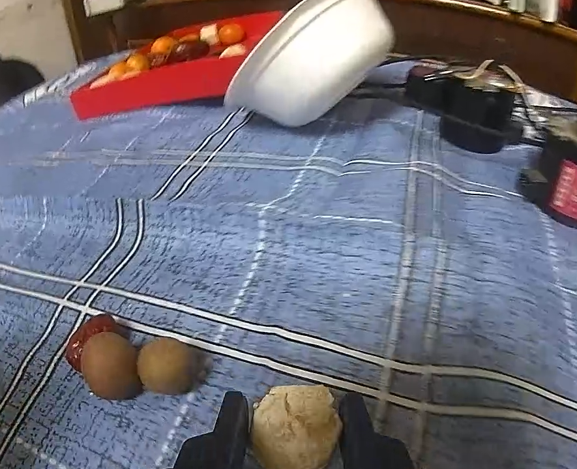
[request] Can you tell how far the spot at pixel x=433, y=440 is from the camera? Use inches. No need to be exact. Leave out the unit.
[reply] 5
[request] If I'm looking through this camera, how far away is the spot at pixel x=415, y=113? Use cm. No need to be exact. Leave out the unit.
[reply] 33
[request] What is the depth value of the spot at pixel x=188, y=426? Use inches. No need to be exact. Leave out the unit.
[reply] 5
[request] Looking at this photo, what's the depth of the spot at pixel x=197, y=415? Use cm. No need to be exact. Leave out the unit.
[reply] 13
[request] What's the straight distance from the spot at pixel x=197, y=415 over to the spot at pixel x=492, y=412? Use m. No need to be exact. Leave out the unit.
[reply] 0.11
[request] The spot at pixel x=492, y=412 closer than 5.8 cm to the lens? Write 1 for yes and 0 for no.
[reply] 0
